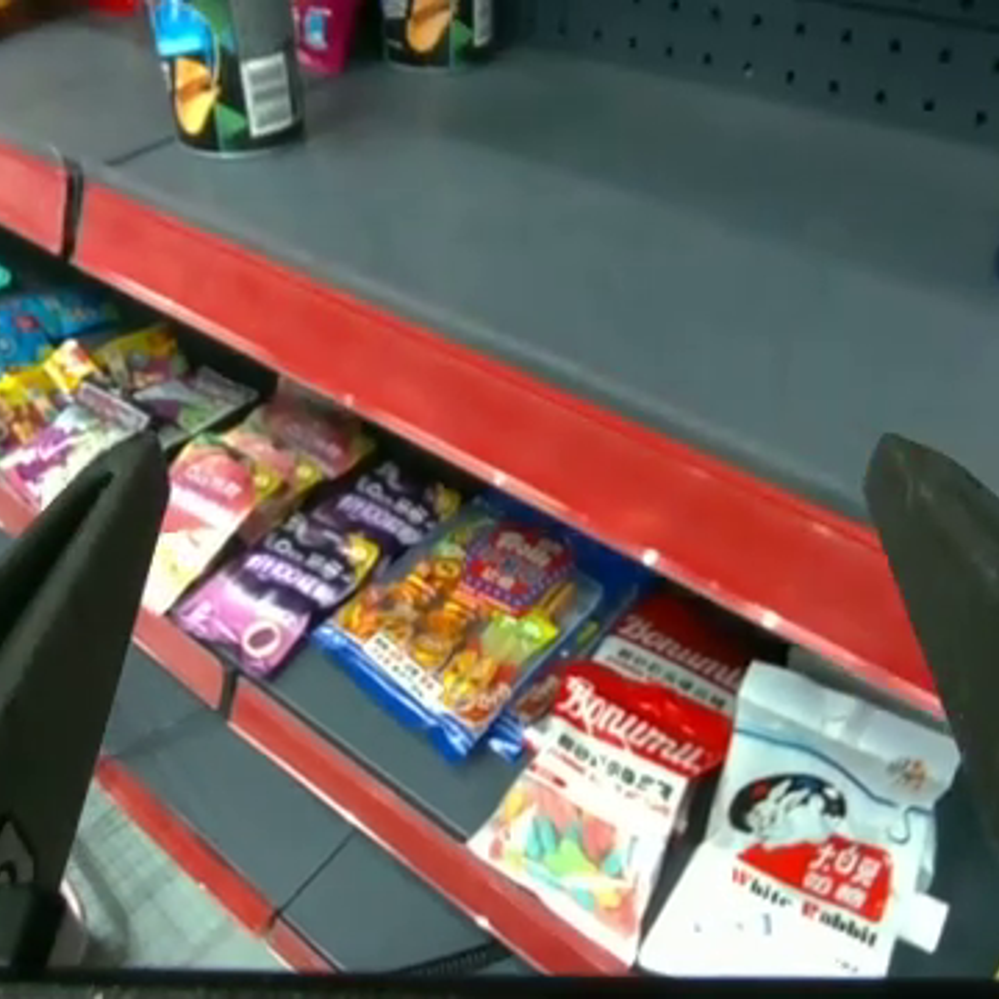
<question>Leave the leftmost of the two items and take the other. Which one gets taken, the can seen at (212, 45) or the red label seen at (625, 711)?</question>
<answer>the red label</answer>
<question>In a left-right flipped copy of this picture, which side would the red label seen at (625, 711) be on relative to the can seen at (212, 45), right or left?</question>
<answer>left</answer>
<question>If a cord tied at the lens exactly reached the can seen at (212, 45), would it be too short for the red label seen at (625, 711)?</question>
<answer>yes</answer>
